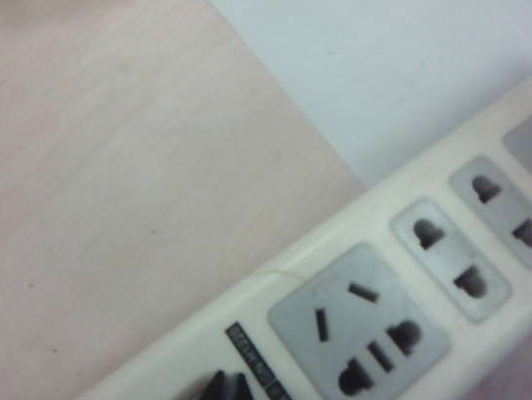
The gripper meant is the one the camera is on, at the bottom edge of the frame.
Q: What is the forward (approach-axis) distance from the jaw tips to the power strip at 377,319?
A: 0.020 m
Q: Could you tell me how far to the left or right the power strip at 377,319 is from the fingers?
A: right 0.035 m
